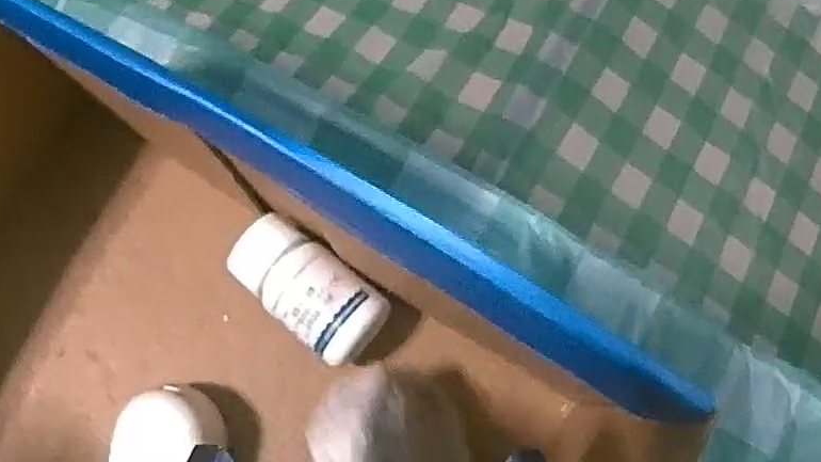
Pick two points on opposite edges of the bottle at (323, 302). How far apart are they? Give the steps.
Physical span ≈ 5.3 cm
Edges: (242, 235), (371, 342)
Span in pixels = √((371 − 242)² + (342 − 235)²) = 168 px
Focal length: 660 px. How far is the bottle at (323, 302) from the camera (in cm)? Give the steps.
Depth = focal length × physical span / span in pixels = 660 × 5.3 / 168 = 20.8 cm
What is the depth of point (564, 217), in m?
0.552
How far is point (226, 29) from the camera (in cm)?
62.8
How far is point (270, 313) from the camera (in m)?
0.228
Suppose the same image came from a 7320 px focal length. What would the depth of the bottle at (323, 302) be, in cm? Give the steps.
Depth = focal length × physical span / span in pixels = 7320 × 5.3 / 168 = 230.9 cm
